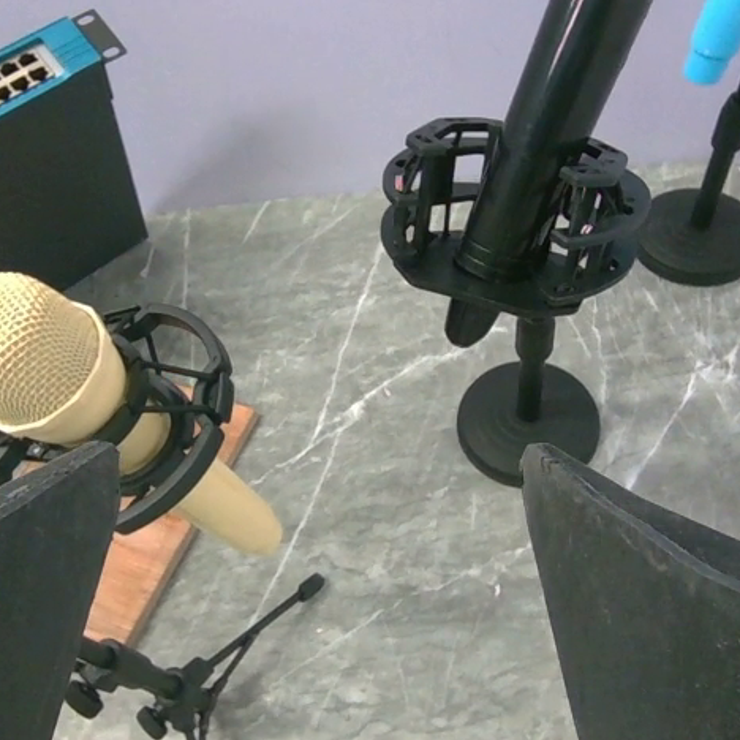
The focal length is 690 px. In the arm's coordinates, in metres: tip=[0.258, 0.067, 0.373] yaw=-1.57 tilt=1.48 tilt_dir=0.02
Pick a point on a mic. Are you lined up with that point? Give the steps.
Mic: at (26, 356)
Where the gripper would land, going straight down: (442, 714)
Error right in the picture ≈ -0.093 m
Error up in the picture ≈ 0.049 m
Picture right, in the arm's axes = (cos(yaw), sin(yaw)) = (cos(-1.57), sin(-1.57)) = (0.001, -1.000)
Picture up, in the arm's axes = (-sin(yaw), cos(yaw)) = (1.000, 0.001)
Move = error right × picture right + error up × picture up = -0.093 × (0.001, -1.000) + 0.049 × (1.000, 0.001) = (0.049, 0.093) m
New position = tip + move = (0.258, 0.067) + (0.049, 0.093) = (0.307, 0.160) m
Distance to move = √(0.049² + 0.093²) = 0.105 m
Lined up (within 0.02 m)? 0.105 ≥ 0.02, so no
